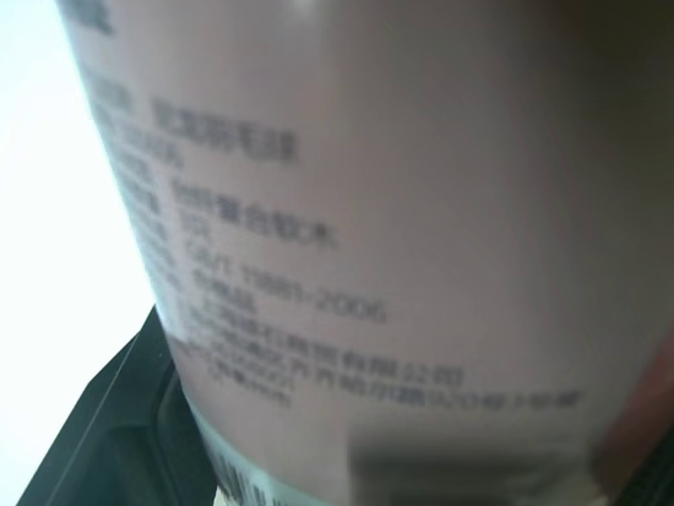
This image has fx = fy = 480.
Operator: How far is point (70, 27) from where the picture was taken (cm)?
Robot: about 4.6 centimetres
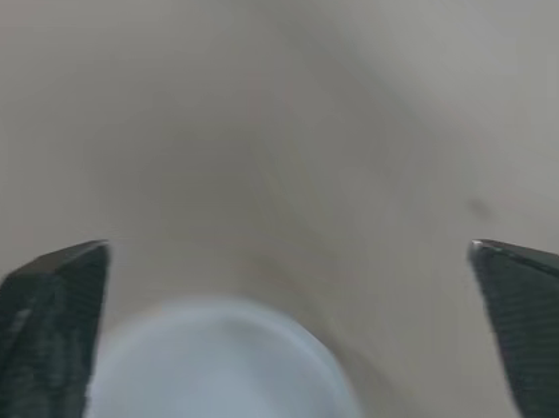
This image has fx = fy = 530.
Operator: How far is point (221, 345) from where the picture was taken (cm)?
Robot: about 12.8 centimetres
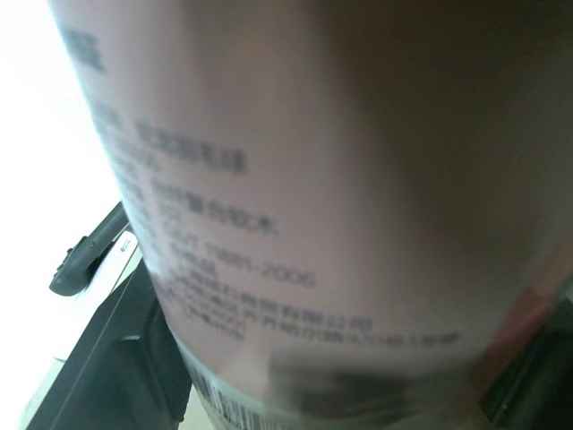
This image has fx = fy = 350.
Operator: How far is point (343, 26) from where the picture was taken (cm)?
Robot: about 3.4 centimetres
